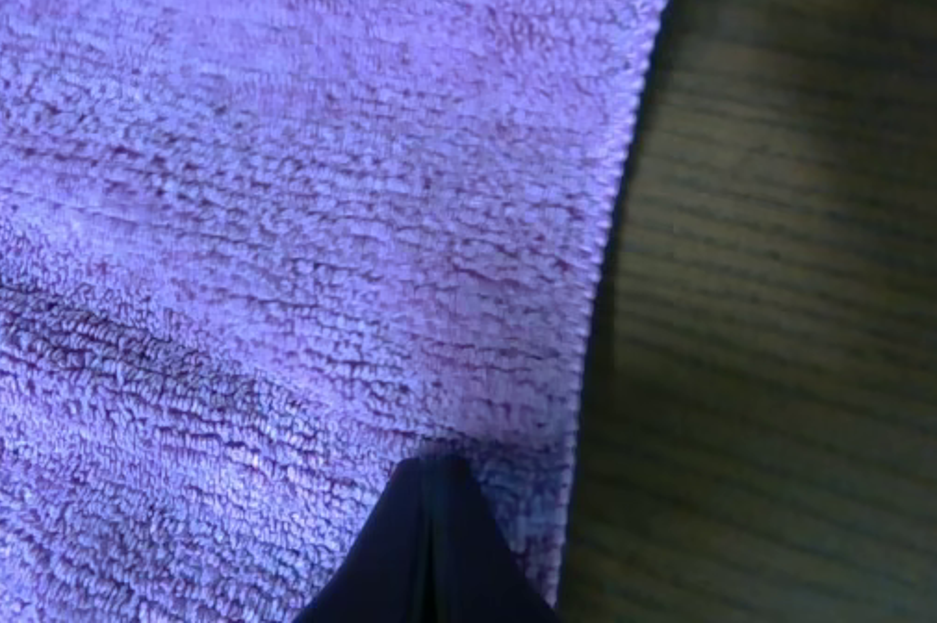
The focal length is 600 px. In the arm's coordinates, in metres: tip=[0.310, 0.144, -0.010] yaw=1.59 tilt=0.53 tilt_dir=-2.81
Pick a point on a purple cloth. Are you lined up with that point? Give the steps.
Purple cloth: at (232, 175)
Spot straight below the gripper: (429, 507)
Gap right in the picture ≈ -0.034 m
Gap up in the picture ≈ 0.054 m
Picture right, in the arm's axes = (cos(yaw), sin(yaw)) = (cos(1.59), sin(1.59)) = (-0.019, 1.000)
Picture up, in the arm's axes = (-sin(yaw), cos(yaw)) = (-1.000, -0.019)
Move = gap right × picture right + gap up × picture up = -0.034 × (-0.019, 1.000) + 0.054 × (-1.000, -0.019) = (-0.053, -0.035) m
Goal = tip + move = (0.310, 0.144) + (-0.053, -0.035) = (0.257, 0.109) m
Distance to move = √((-0.053)² + (-0.035)²) = 0.064 m
Lined up (within 0.02 m)? 0.064 ≥ 0.02, so no
